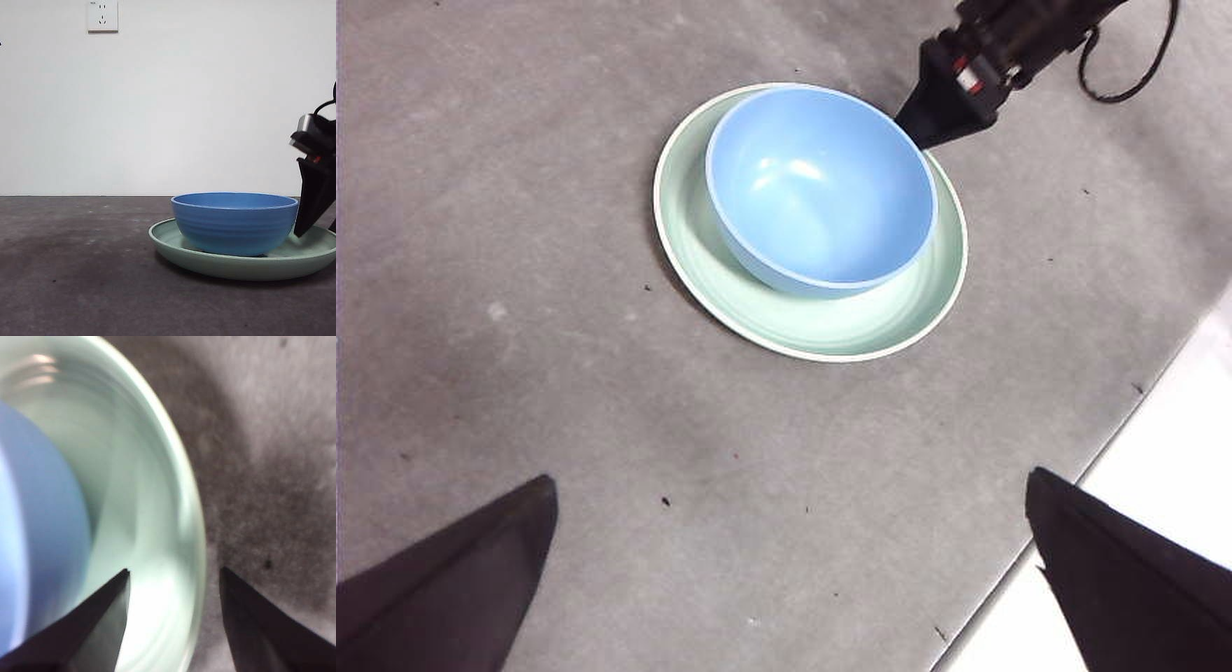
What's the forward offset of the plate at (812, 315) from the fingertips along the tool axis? ~25.8 centimetres
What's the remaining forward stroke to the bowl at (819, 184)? ~32.2 centimetres
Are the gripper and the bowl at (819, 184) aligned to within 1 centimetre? no
